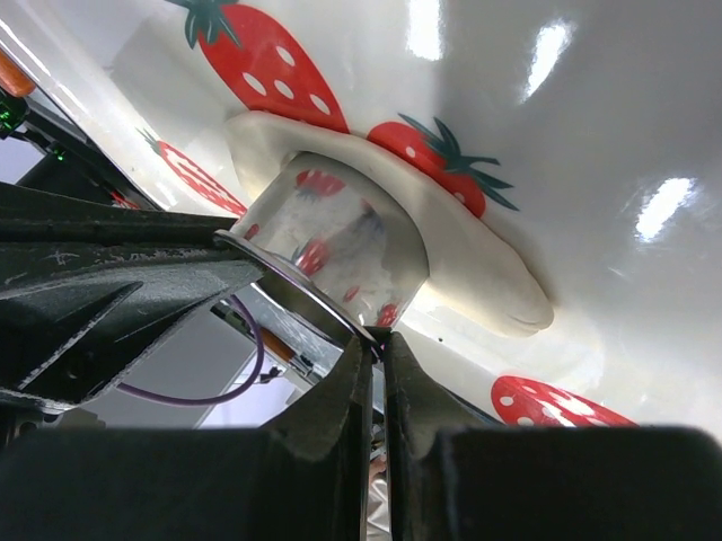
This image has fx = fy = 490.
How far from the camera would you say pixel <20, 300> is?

13.8 cm

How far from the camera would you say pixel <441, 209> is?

11.4 cm

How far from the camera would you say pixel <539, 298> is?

11.9 cm

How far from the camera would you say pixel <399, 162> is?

11.2 cm

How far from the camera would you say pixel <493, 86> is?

7.8 cm

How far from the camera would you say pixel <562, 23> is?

6.1 cm

